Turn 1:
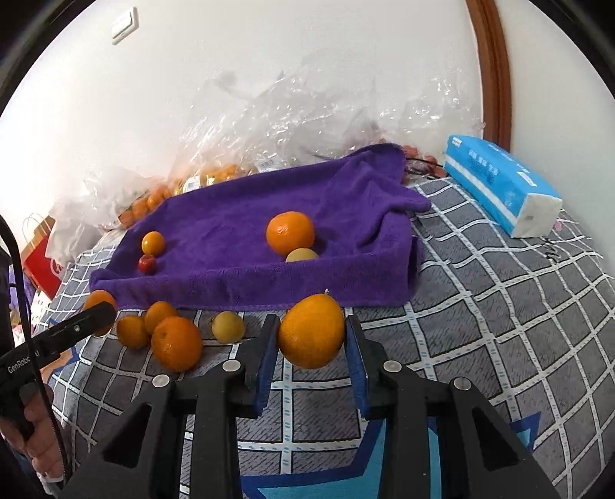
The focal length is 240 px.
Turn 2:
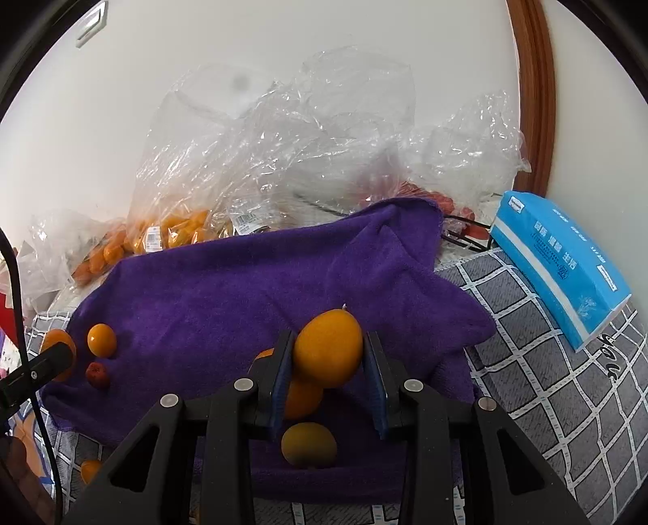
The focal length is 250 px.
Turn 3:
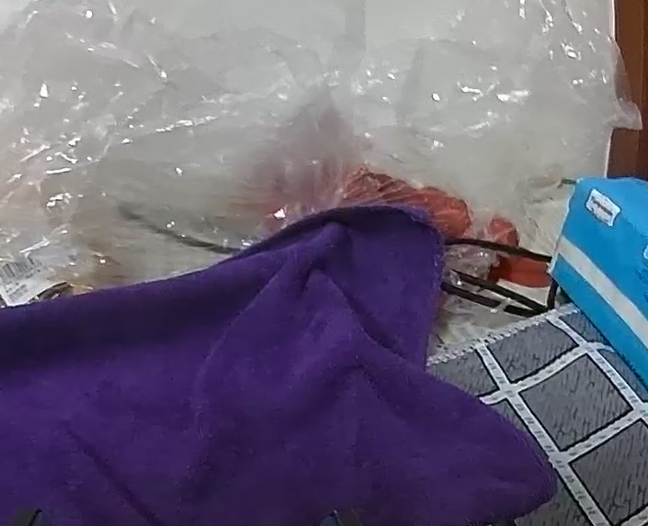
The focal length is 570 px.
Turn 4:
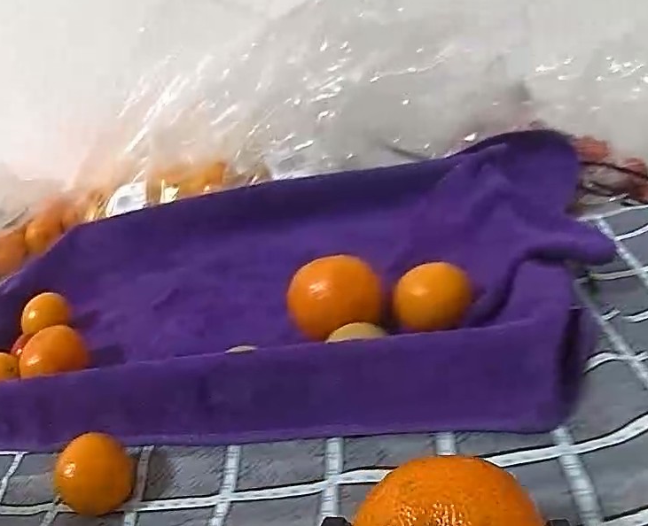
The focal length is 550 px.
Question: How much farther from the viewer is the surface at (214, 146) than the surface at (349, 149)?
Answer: 0.066m

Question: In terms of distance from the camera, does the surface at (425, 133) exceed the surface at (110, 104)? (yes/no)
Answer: no

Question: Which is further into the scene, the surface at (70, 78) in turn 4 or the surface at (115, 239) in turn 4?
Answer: the surface at (70, 78) in turn 4

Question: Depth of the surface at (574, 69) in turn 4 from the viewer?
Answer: 0.430m

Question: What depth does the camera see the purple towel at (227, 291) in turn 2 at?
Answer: 0.222m

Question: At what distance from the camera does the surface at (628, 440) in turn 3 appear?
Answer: 0.186m

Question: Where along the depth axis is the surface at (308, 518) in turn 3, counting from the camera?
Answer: 0.165m

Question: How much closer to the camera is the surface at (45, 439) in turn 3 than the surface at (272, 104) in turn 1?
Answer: 0.123m

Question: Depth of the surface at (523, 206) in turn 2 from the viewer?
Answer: 0.168m

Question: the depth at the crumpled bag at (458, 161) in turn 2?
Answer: 0.271m

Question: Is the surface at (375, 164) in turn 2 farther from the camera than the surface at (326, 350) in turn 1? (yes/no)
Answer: yes

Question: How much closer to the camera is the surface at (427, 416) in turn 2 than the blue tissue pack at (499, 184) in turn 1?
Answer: 0.113m

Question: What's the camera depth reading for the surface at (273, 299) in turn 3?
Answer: 0.230m

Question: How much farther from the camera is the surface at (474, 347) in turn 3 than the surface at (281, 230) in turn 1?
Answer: 0.047m

